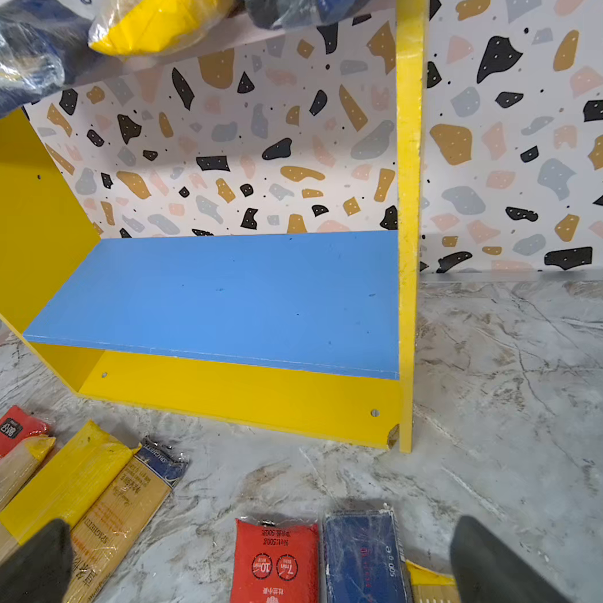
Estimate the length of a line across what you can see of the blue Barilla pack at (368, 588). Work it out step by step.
Real size: about 7.0 cm
Edge pixels: (327, 592), (409, 586)
Size in pixels = sqrt((409 - 327)^2 + (592 - 586)^2) = 82 px
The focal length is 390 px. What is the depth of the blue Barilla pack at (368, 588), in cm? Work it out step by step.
Distance = focal length * real size / size in pixels = 390 * 7.0 / 82 = 33.3 cm
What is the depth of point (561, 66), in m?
0.41
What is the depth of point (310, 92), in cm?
50.3
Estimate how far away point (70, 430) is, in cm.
58.7
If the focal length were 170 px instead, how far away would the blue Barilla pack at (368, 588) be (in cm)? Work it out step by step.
Distance = focal length * real size / size in pixels = 170 * 7.0 / 82 = 14.5 cm
